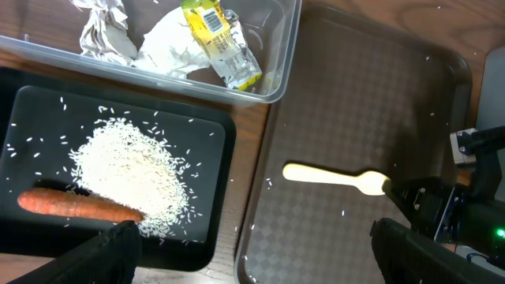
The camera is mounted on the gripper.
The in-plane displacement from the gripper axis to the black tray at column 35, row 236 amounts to 25.4 centimetres left and 15.6 centimetres down.
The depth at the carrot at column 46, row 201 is 28.1 centimetres.
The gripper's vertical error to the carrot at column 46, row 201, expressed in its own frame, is 11.0 centimetres down.
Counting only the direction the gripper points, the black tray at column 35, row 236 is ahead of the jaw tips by 14.6 centimetres.
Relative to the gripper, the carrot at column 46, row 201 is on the left.
